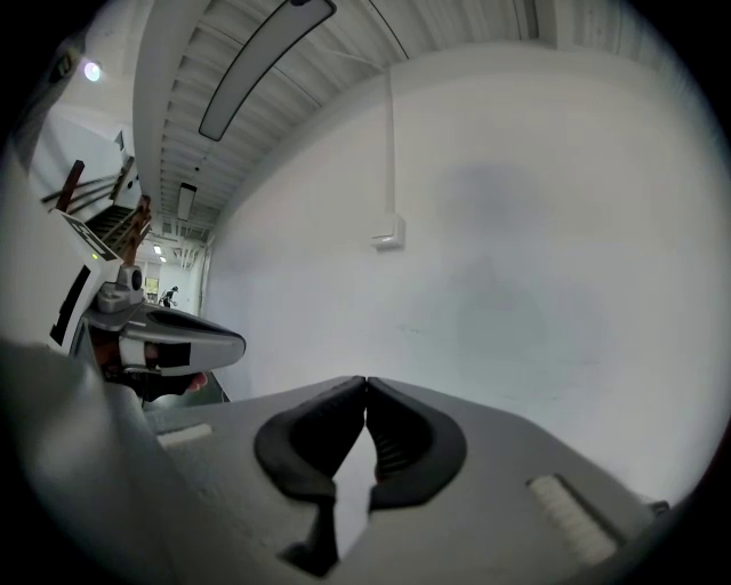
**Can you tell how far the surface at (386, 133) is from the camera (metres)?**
0.532 m.

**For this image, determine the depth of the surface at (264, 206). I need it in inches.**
41.7 in.

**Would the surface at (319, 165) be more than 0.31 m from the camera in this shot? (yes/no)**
Yes.

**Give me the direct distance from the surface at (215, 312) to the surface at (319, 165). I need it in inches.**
79.2 in.

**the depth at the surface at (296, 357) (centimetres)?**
67.8 cm.

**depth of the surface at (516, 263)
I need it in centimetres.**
30.9 cm.

